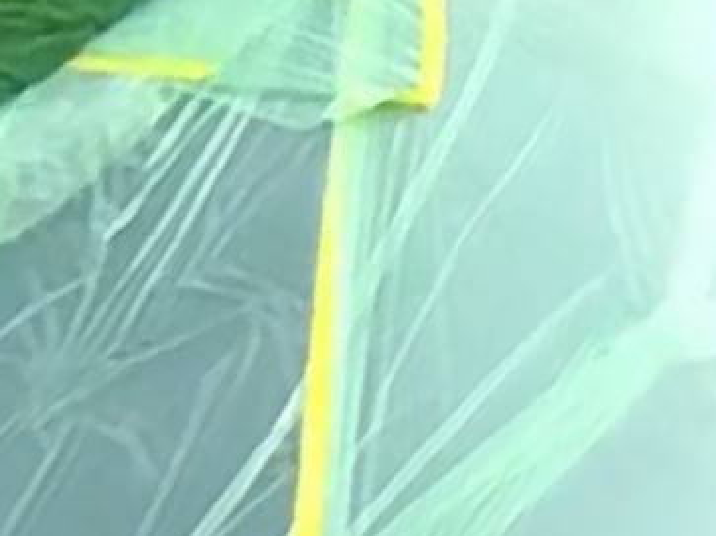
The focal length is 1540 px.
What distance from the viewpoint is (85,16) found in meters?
0.955

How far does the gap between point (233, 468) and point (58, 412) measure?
9.9 centimetres

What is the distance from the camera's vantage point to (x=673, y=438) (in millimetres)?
852

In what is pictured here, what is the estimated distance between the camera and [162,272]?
34.35 inches

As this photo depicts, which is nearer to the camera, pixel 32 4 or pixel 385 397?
pixel 385 397

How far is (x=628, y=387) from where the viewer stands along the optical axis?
2.825 ft

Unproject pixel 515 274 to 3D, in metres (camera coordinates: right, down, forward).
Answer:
(0.091, 0.004, 0.896)

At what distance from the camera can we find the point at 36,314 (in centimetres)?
84.9

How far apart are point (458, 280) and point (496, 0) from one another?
8.61 inches

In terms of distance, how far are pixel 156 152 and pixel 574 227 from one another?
0.250 metres

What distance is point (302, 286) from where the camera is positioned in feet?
2.893

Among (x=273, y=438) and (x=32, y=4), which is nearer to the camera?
(x=273, y=438)

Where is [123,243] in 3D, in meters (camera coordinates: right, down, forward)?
(-0.134, -0.014, 0.880)

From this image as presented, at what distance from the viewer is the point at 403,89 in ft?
3.166

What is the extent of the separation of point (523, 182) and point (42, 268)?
29.1cm

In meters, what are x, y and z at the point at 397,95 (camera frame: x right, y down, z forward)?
(0.024, -0.106, 0.965)

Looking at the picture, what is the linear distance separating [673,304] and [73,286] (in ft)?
1.116

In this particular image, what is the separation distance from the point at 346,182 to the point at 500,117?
4.29 inches

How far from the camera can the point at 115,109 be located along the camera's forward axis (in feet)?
3.017

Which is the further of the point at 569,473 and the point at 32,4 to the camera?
the point at 32,4

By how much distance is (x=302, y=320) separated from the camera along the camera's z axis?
0.867m
